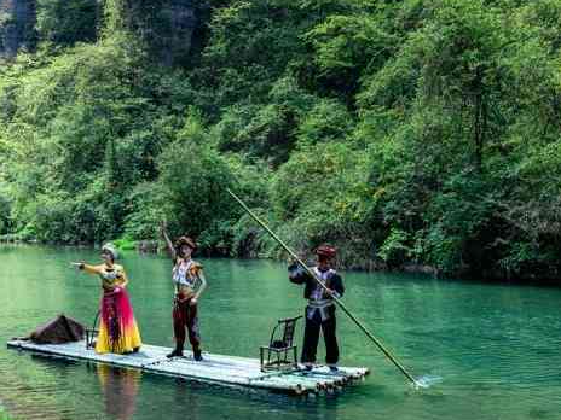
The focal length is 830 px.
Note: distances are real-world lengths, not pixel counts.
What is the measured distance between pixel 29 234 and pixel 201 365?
48.1 m

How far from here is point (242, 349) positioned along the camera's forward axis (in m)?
16.1

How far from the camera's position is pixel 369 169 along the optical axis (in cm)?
3423

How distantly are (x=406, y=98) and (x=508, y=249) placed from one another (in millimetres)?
11252

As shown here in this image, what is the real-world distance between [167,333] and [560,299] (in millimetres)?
11809

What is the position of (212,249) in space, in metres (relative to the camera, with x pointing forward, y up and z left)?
(43.84, -2.08, 3.61)

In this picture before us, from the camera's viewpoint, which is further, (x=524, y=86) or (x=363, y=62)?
(x=363, y=62)

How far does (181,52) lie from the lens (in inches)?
2483

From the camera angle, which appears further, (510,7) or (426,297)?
(510,7)

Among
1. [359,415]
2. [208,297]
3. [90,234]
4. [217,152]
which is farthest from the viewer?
[90,234]

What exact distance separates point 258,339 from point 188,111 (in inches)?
1624

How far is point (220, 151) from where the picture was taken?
51.9 metres

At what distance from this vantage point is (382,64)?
47560 mm

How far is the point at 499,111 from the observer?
3136 centimetres

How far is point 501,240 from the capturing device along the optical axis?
2862 centimetres

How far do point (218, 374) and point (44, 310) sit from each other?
427 inches

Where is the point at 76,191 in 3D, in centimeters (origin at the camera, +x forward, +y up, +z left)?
(5790, 134, 1435)

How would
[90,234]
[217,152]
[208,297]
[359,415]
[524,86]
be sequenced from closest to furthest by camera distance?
[359,415] < [208,297] < [524,86] < [217,152] < [90,234]

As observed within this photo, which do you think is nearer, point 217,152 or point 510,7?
point 510,7

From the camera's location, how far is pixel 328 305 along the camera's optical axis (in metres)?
12.9

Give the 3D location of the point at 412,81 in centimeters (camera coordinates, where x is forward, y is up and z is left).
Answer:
(3857, 576, -591)

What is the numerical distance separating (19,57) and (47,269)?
1744 inches

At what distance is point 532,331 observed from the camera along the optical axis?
1863 centimetres
